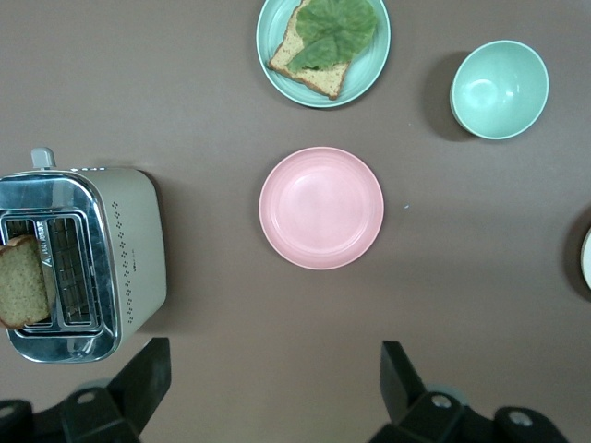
Find the distance between the pink plate at (320, 209) and the camera. Answer: Approx. 59.4cm.
Find the distance between the point at (4, 252) and the camera. Answer: Approx. 41.4cm.
Find the distance between the point at (208, 71) and the camera. Answer: Approx. 56.2cm.
Find the distance between the point at (382, 334) and the camera. Answer: Approx. 62.9cm.
Find the distance between the point at (79, 406) and the camera. Answer: Approx. 10.1cm.
Find the distance between the point at (168, 257) and the camera. Answer: Approx. 61.6cm.
